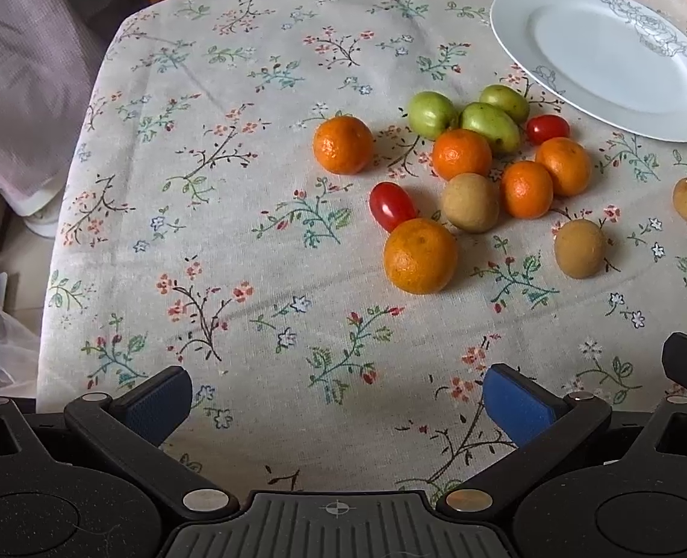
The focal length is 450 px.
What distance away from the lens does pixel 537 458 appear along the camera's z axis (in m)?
0.07

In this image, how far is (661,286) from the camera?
19.5 cm

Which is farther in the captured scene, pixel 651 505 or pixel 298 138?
pixel 298 138

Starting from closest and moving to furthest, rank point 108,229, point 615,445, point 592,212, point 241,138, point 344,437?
point 615,445
point 344,437
point 592,212
point 108,229
point 241,138

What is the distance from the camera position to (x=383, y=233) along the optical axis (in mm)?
228

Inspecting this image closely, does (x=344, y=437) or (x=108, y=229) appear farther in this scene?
(x=108, y=229)

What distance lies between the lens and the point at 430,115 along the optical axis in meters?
0.23

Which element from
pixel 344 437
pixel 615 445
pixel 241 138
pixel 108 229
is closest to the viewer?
pixel 615 445

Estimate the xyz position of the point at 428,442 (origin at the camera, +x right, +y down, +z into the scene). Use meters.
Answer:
(0.036, 0.069, 0.179)

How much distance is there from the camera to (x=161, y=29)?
348 millimetres

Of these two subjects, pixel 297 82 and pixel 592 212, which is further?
pixel 297 82

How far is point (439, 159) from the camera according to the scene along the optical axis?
22.3 cm

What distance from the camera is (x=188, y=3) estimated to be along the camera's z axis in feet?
1.17

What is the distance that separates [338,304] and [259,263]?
1.86 inches

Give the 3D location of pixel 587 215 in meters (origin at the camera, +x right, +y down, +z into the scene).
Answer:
(0.135, -0.034, 0.221)

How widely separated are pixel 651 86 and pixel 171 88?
1.209 ft

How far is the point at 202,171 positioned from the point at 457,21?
0.23 metres

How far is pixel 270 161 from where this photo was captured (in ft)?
0.85

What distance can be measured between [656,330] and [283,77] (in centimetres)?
28.4

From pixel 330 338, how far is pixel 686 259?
0.20 m

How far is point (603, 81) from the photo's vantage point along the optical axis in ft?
0.86

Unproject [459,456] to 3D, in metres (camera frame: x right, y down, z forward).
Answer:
(0.049, 0.075, 0.175)

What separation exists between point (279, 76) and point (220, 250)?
0.14 meters
